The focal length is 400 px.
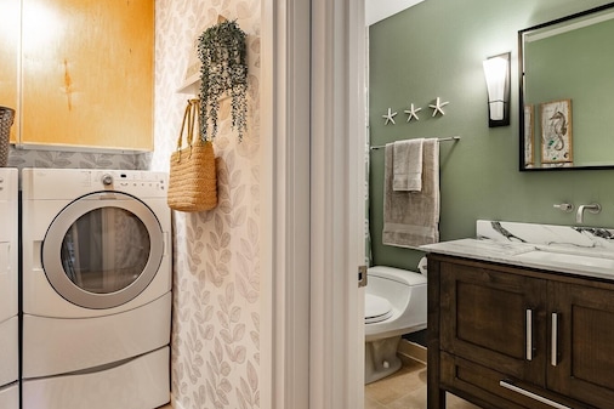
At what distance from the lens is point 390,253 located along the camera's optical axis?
2795 mm

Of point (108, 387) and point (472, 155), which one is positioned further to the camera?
point (472, 155)

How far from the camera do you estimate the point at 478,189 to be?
233cm

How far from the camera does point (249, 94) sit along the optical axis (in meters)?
1.33

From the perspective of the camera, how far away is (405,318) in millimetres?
2306

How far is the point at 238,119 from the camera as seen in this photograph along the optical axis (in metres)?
1.37

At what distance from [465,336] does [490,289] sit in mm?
251

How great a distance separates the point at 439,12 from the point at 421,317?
184 cm

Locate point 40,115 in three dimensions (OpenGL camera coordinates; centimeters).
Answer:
(-133, 44, -200)

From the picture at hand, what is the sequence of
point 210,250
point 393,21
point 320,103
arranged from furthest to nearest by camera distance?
point 393,21
point 210,250
point 320,103

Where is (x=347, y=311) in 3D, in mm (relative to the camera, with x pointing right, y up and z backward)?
(112, -295, -1115)

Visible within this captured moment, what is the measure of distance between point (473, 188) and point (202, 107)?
64.4 inches

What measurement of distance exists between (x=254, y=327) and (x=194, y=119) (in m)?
0.87

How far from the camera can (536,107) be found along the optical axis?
6.82 ft

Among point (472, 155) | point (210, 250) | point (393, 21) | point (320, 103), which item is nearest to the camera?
point (320, 103)

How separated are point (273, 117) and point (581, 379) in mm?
1387

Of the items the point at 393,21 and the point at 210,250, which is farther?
the point at 393,21

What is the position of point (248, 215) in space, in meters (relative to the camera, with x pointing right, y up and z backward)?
(-0.20, -0.04, -1.34)

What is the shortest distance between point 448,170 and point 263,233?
1.66 meters

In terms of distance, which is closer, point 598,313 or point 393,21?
point 598,313

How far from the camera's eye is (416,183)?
2462 mm

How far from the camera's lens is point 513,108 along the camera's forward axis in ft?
7.10

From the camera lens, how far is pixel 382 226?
9.22 feet
